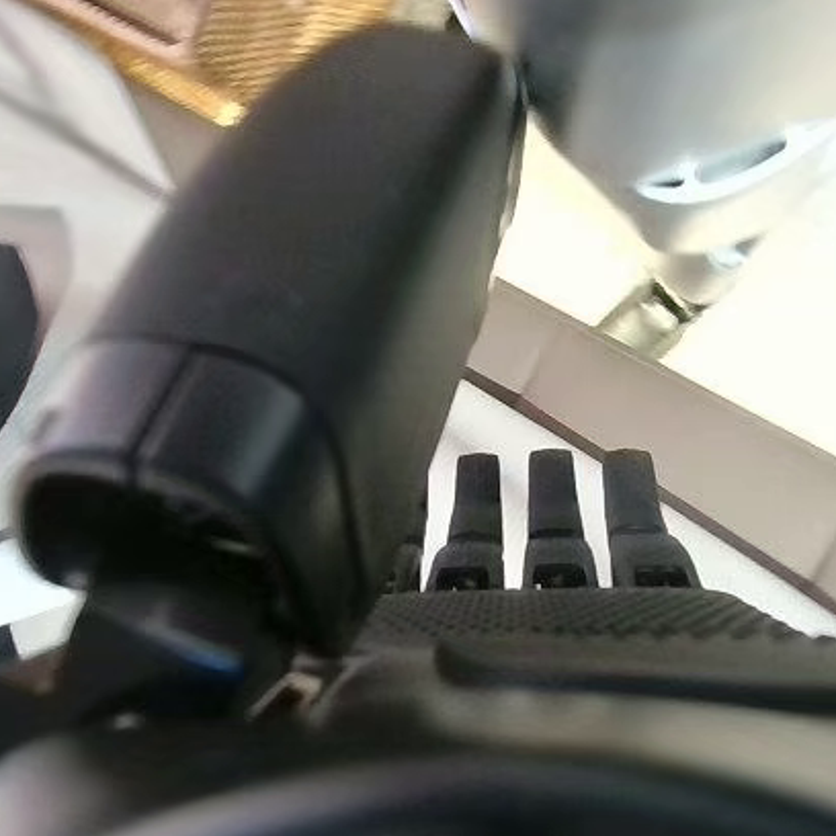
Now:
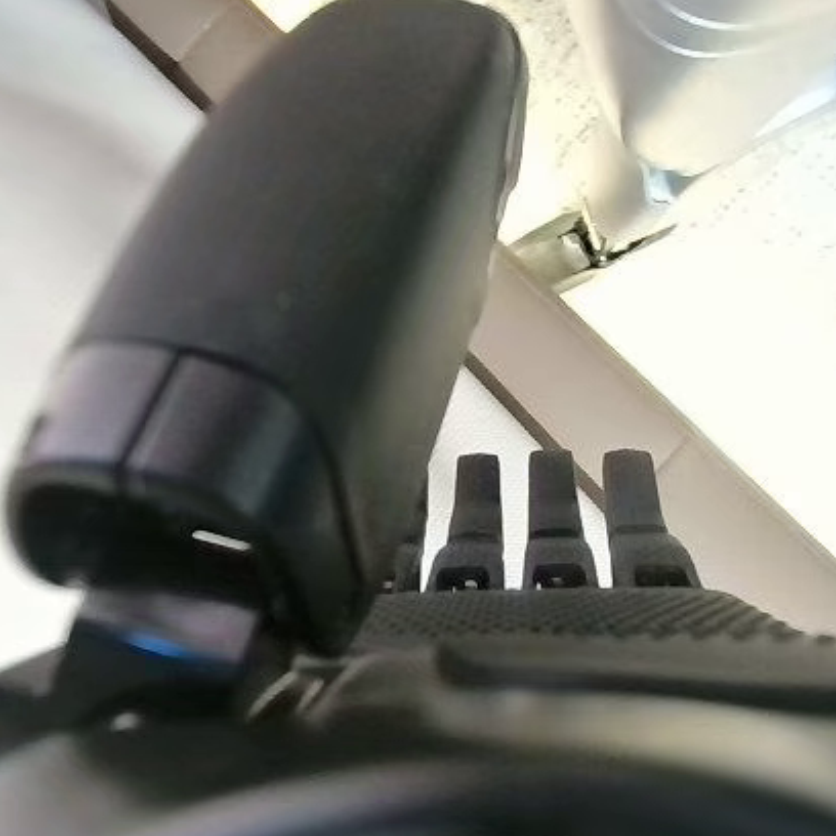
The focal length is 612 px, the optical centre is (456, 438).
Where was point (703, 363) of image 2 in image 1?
[833, 403]
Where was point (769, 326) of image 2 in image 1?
out of view
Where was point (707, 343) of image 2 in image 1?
[831, 380]
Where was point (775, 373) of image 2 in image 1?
out of view
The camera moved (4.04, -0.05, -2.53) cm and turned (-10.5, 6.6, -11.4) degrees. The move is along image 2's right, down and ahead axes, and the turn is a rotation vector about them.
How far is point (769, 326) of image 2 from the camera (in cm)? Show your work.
In image 1: out of view, so can't triangulate
Estimated depth ≈ 59.7 cm
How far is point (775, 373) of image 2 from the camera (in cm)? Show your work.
In image 1: out of view, so can't triangulate
Estimated depth ≈ 60.9 cm
